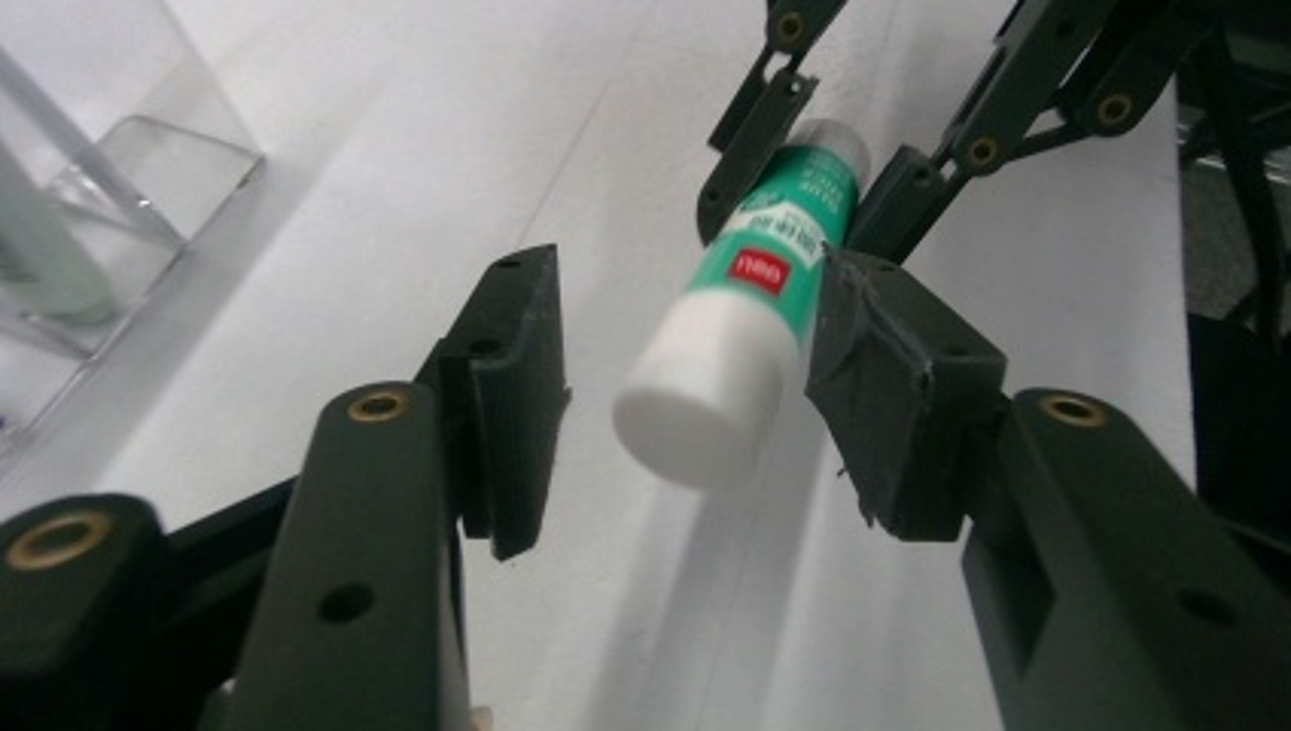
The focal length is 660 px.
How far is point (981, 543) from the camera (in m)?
0.080
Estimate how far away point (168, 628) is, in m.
0.063
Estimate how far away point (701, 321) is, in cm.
11.1
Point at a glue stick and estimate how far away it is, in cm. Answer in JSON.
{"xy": [714, 373], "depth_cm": 10.4}
